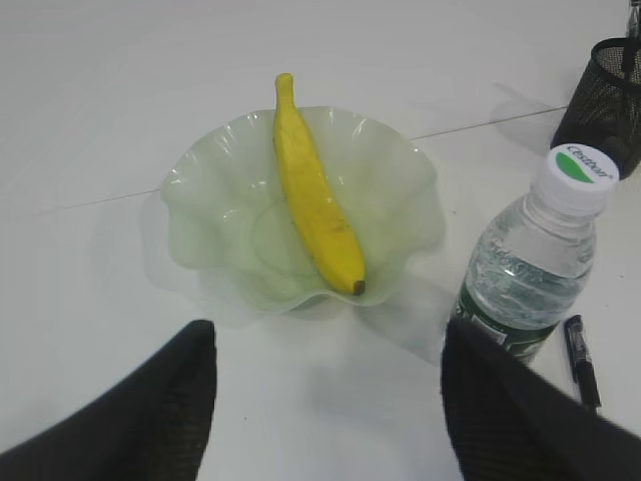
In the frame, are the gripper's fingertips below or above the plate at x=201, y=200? below
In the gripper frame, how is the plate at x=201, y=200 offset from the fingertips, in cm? 10.1 cm left, 5.4 cm down, 28.1 cm forward
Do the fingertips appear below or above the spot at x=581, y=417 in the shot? above
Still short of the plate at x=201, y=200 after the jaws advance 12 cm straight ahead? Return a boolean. true
